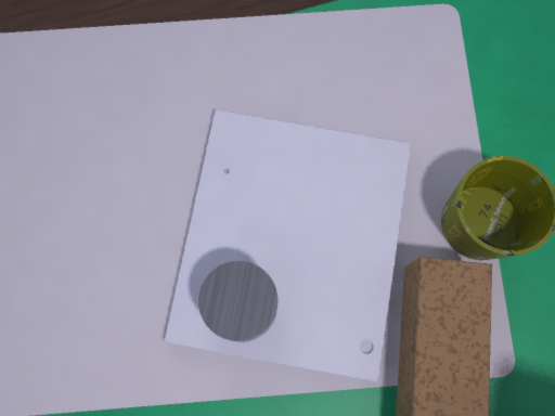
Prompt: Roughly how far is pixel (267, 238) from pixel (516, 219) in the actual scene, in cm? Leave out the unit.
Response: 18.5

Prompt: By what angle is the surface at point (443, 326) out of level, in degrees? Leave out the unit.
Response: 0

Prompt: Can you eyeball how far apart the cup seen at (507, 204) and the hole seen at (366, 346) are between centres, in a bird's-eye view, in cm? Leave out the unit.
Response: 12.7

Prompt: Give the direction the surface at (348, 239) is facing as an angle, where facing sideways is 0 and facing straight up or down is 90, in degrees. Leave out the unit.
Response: 90

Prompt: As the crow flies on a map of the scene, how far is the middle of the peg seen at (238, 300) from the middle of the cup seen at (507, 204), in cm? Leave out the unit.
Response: 18.7

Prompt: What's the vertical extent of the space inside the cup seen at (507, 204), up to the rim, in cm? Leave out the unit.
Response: 5.2

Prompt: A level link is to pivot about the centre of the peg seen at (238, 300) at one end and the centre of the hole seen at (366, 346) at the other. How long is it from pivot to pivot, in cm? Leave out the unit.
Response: 9.2

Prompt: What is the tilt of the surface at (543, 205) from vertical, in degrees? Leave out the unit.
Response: 5

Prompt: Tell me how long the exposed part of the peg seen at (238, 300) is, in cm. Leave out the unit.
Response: 4.5

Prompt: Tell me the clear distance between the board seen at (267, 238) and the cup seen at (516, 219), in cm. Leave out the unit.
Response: 3.0

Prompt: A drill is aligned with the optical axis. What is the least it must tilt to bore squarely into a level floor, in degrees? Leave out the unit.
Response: 13

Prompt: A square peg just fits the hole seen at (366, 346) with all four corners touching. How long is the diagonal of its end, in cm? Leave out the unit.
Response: 1.0

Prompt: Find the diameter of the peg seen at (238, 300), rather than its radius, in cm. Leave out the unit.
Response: 5.1

